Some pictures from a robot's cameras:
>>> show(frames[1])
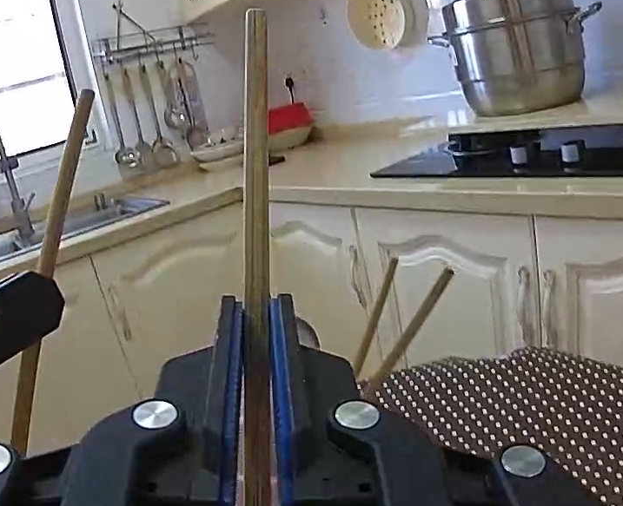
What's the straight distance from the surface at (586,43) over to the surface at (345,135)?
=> About 0.91 m
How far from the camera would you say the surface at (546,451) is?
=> About 0.38 m
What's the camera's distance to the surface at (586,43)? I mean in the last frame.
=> About 1.08 m
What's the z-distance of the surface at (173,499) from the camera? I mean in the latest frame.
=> About 0.07 m
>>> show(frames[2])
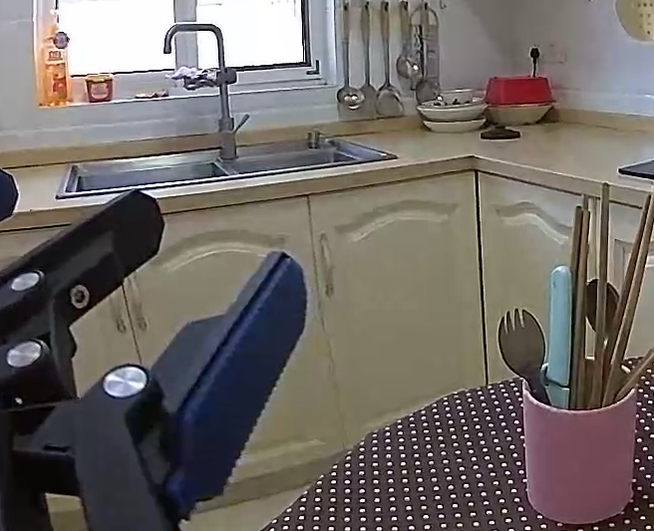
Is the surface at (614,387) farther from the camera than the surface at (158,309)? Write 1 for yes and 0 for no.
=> 0
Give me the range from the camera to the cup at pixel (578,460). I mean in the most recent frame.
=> About 0.39 m
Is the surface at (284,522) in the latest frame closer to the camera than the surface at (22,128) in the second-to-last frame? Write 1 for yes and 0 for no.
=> 1
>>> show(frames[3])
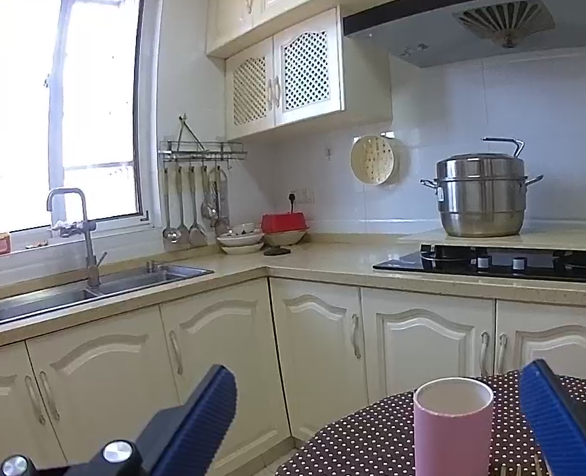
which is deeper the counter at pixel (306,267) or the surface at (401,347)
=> The counter at pixel (306,267)
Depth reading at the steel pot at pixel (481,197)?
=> About 1.05 m
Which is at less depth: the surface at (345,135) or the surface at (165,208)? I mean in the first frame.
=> The surface at (165,208)
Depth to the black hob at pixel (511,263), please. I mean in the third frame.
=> About 0.93 m
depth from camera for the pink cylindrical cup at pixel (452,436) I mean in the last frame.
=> About 0.32 m
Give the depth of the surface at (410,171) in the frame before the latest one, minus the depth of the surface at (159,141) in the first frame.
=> -0.39 m
